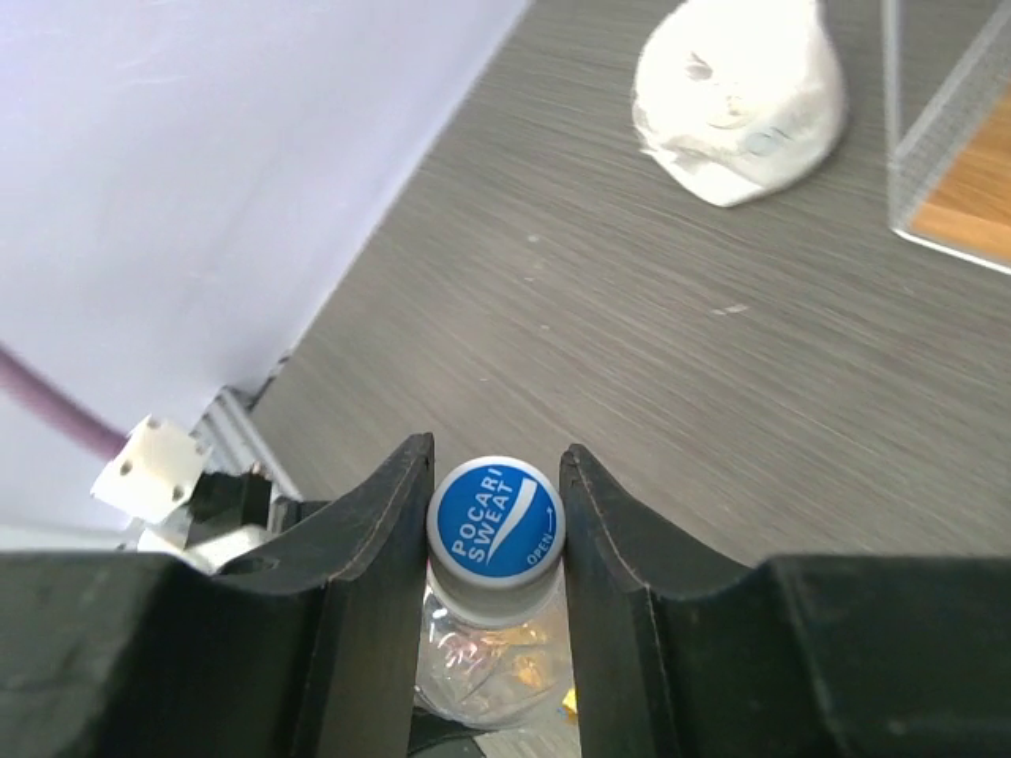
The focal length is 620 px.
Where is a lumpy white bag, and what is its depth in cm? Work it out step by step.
Position in the image: (740, 95)
Opposite edges: (632, 103), (845, 103)
Size in the image = 845 - 632 = 213 px
Actual size ≈ 14.4 cm
Distance from the camera = focal length * actual size / size in the image = 620 * 14.4 / 213 = 41.9 cm
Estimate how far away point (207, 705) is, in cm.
4.6
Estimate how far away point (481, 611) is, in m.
0.124
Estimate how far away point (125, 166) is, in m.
0.599
